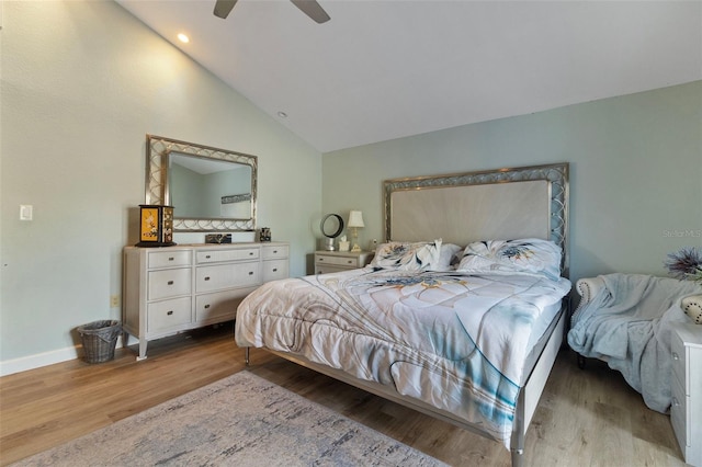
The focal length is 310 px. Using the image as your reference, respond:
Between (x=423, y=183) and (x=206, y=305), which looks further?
(x=423, y=183)

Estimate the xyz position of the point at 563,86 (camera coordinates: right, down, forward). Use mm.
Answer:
(1882, -1308, 2748)

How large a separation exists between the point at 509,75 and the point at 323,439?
312cm

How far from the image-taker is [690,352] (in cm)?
144

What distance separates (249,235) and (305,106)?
1.72 meters

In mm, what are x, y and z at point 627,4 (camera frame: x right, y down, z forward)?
(1810, -1495, 2025)

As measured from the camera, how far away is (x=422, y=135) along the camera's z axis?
3867 mm

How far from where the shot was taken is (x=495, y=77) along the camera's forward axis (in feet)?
9.18

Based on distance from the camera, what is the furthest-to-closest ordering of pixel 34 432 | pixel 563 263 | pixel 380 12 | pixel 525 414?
pixel 563 263
pixel 380 12
pixel 34 432
pixel 525 414

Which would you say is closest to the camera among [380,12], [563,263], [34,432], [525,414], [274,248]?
[525,414]

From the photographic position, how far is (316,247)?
189 inches

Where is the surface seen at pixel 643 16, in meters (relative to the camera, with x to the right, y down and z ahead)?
(1.96, -1.46, 2.08)

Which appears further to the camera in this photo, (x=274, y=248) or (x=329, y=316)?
(x=274, y=248)

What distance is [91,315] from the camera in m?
2.72

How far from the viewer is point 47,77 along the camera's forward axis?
2.48m

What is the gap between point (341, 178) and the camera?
4637mm

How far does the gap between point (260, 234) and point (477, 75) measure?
9.67ft

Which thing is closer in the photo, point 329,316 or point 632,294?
point 329,316

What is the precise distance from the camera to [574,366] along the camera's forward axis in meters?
2.51

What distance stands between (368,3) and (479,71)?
1.15m

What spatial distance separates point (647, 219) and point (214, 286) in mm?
3905

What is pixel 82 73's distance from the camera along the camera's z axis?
8.70 ft

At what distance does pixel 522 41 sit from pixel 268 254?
3079 millimetres
